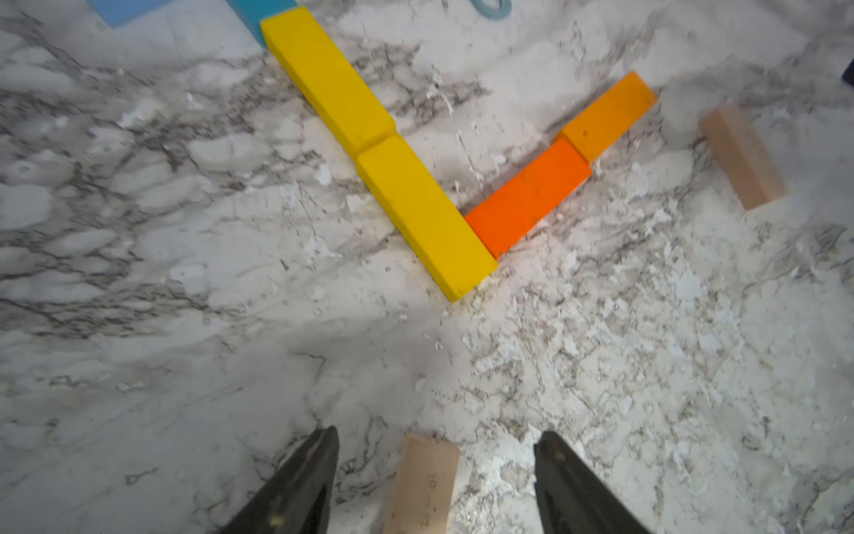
(1) Please check if the fingers are aligned to the plain wood bar at pixel (423, 485) within 0.04m. True or false?
Solution: False.
(2) What left/right and up/down correction puts the yellow-and-orange bars at pixel (425, 217) dead ahead of the jaws? Roughly is fine.
Solution: Left 0.00m, then up 0.04m.
(3) Ignoring left-right and up-down, how far ahead of the fingers along the gripper's pointing direction is the yellow-and-orange bars at pixel (425, 217)? Roughly is fine.
Solution: 0.09m.
